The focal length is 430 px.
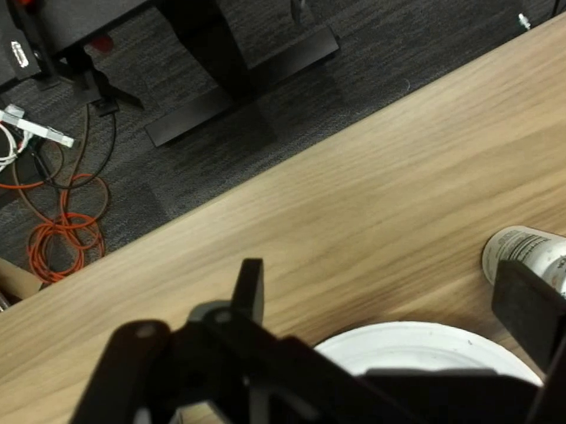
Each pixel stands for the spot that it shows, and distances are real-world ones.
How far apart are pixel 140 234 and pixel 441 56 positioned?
1086mm

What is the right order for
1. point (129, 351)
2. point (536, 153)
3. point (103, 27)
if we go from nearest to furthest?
point (129, 351) < point (536, 153) < point (103, 27)

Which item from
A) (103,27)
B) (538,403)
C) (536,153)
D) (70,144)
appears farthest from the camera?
(70,144)

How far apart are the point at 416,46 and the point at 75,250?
1.237m

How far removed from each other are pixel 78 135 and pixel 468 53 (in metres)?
1.218

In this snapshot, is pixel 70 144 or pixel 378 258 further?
pixel 70 144

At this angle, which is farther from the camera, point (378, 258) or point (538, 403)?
point (378, 258)

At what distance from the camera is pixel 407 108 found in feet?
0.909

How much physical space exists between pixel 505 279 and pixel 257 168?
4.034 feet

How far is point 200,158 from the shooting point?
135.7cm

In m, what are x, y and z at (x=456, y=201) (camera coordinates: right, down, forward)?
(0.115, -0.007, 0.282)

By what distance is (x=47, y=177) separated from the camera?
53.96 inches

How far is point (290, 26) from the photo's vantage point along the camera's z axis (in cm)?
130.8

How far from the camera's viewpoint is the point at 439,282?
0.288 m

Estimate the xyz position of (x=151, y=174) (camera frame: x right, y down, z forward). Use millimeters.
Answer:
(-410, -119, 1366)

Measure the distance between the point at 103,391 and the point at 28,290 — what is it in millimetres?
1534

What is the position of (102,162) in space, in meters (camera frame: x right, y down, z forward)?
(-0.559, -0.155, 1.365)

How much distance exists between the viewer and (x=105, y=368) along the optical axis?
95 millimetres

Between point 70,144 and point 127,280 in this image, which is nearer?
point 127,280

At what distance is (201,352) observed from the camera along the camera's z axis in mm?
111

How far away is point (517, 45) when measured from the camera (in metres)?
0.271

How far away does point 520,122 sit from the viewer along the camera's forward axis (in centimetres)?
27.6

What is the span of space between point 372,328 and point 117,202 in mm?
1253
